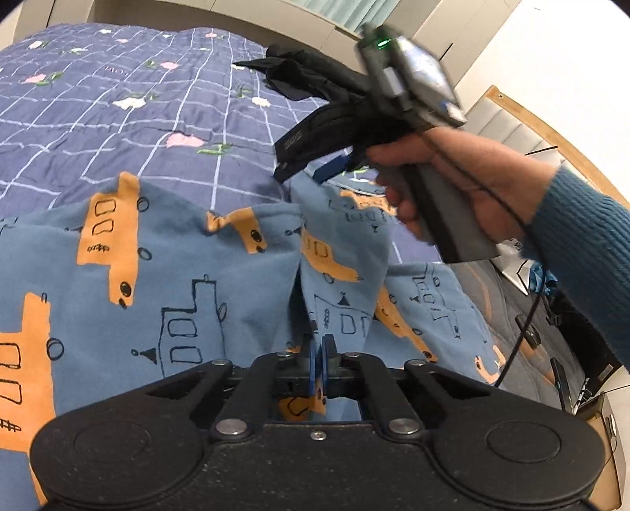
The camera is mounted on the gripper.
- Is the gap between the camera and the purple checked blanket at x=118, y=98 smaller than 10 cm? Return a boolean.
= False
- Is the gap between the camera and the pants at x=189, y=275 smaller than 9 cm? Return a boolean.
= False
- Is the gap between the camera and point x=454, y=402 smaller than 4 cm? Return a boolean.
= False
